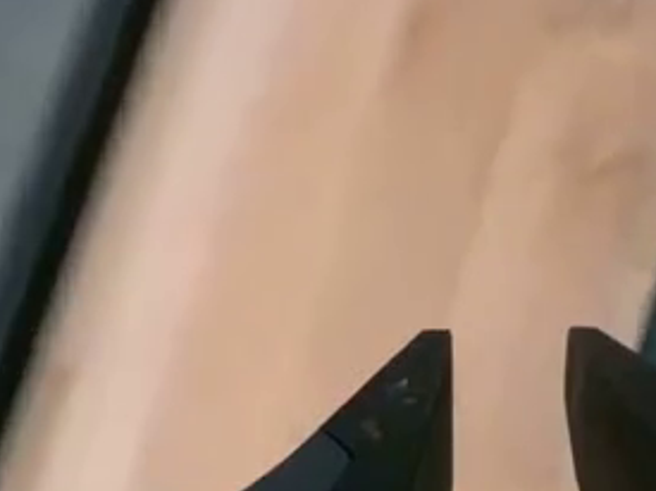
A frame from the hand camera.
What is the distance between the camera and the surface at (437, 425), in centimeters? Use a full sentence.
Seen from the camera, the surface at (437, 425) lies at a depth of 7.5 cm.
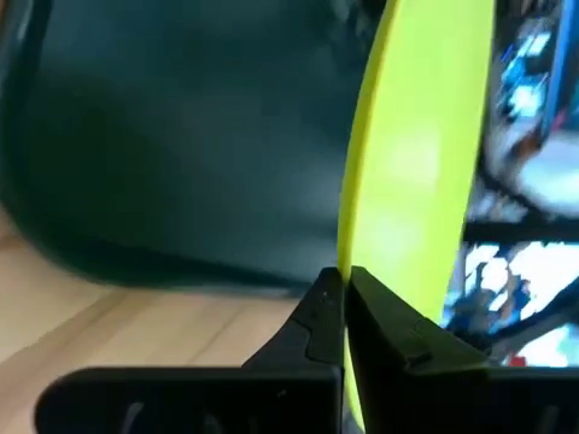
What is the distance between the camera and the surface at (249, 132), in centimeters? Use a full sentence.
Seen from the camera, the surface at (249, 132) lies at a depth of 33.0 cm.
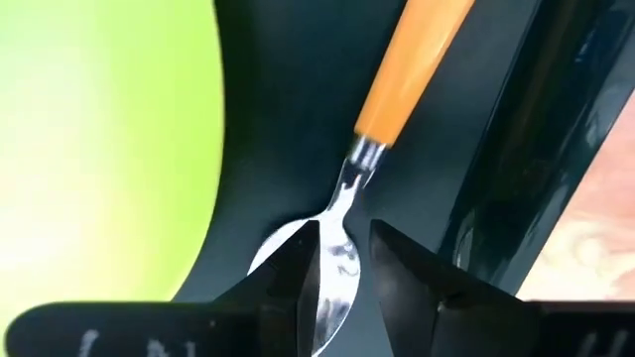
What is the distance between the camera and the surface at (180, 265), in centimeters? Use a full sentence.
Seen from the camera, the surface at (180, 265) lies at a depth of 12.5 cm.
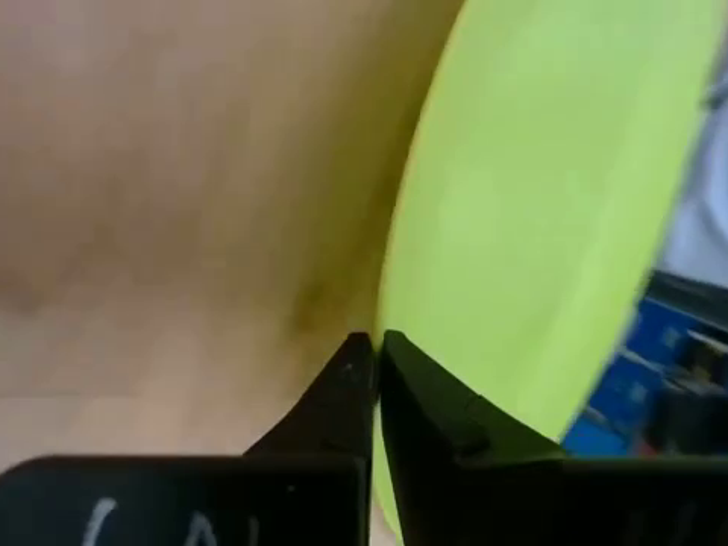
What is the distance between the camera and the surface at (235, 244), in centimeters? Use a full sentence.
Seen from the camera, the surface at (235, 244) lies at a depth of 13.1 cm.
